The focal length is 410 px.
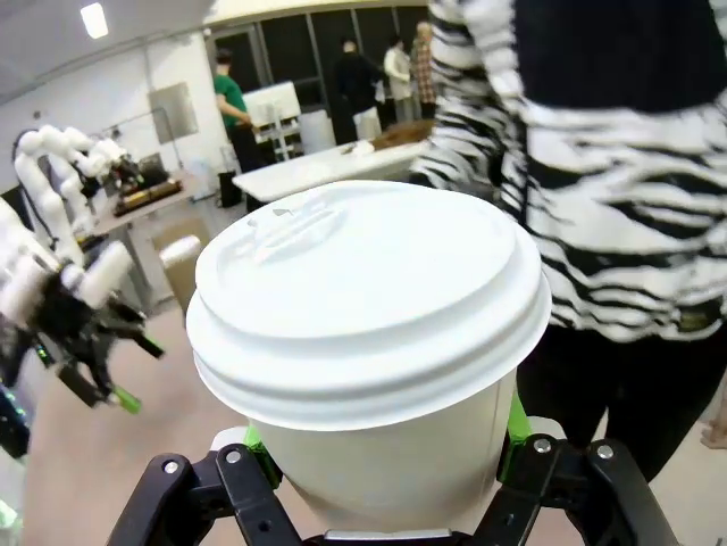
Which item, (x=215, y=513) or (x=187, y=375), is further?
(x=187, y=375)

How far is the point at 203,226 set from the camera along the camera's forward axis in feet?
1.876

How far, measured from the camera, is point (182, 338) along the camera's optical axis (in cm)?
70.5

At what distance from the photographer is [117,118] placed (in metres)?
4.919

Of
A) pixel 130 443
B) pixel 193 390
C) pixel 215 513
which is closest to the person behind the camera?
pixel 215 513

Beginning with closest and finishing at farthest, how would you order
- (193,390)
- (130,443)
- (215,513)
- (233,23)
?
1. (215,513)
2. (130,443)
3. (193,390)
4. (233,23)

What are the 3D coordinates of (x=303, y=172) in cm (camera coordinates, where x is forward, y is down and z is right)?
(170.0, -45.8, -25.4)

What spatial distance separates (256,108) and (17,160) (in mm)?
3463

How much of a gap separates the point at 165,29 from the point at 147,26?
0.331 metres

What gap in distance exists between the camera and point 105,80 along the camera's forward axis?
4.601 meters

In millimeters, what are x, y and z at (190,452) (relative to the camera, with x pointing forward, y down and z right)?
(463, 217, -220)

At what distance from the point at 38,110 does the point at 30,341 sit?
6227mm

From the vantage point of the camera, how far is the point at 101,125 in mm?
4814

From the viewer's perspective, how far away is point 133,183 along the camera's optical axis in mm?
1952

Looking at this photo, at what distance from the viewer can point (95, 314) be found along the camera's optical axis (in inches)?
16.05

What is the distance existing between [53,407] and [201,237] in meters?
0.438

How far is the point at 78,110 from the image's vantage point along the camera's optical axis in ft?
14.889

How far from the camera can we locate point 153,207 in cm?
174.9

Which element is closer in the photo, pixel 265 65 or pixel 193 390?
pixel 193 390

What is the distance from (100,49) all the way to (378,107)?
405.4cm

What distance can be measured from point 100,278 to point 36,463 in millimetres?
399

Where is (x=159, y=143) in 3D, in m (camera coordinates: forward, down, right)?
(5.396, -2.027, -3.026)

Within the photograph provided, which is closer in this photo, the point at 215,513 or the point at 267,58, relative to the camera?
the point at 215,513
